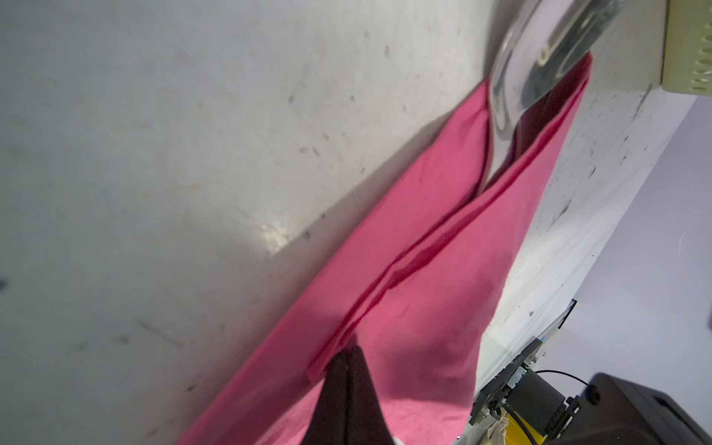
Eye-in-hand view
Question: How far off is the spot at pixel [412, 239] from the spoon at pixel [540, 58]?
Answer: 0.065 m.

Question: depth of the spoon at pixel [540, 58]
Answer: 0.076 m.

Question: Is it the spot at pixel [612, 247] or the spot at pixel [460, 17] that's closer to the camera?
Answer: The spot at pixel [460, 17].

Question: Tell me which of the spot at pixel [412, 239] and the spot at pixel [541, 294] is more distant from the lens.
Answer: The spot at pixel [541, 294].

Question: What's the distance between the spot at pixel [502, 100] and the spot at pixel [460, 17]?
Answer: 0.029 m.

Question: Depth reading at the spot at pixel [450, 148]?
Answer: 0.076 m.

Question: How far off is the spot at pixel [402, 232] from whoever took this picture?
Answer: 0.081 m.

